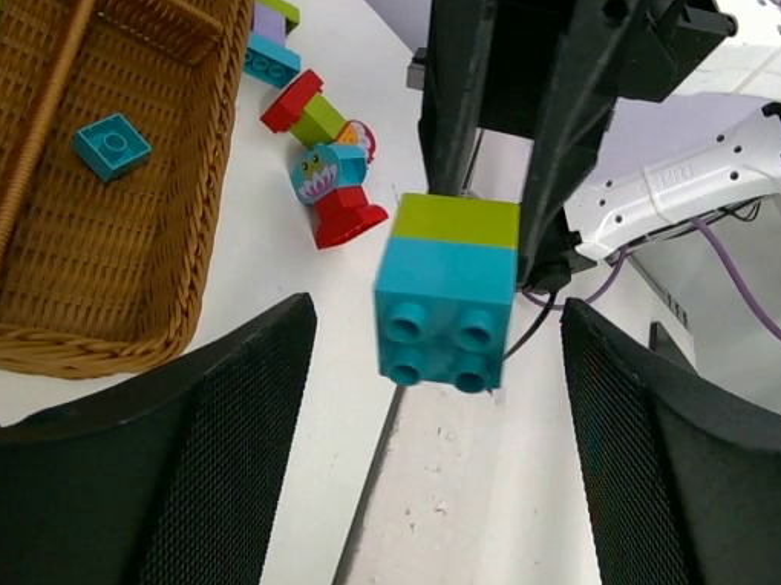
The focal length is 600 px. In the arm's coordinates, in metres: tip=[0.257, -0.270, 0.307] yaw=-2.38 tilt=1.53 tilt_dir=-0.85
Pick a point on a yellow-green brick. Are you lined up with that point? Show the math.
Yellow-green brick: at (424, 216)
Where the gripper would land if it went straight down: (57, 488)
Gap right in the image ≈ -0.008 m, ignoring height (the point only appears right of the landing spot because of the viewpoint)
Gap up in the image ≈ 0.022 m
Image right, in the arm's axes = (cos(yaw), sin(yaw)) = (cos(-2.38), sin(-2.38)) = (-0.724, -0.690)
Image up, in the arm's axes = (-sin(yaw), cos(yaw)) = (0.690, -0.724)
Move = gap right × image right + gap up × image up = -0.008 × (-0.724, -0.690) + 0.022 × (0.690, -0.724) = (0.021, -0.010) m
Target = tip + move = (0.257, -0.270) + (0.021, -0.010) = (0.278, -0.280) m
Distance to move = √(0.021² + (-0.010)²) = 0.023 m
Lined up (within 0.02 m)? 0.023 ≥ 0.02, so no
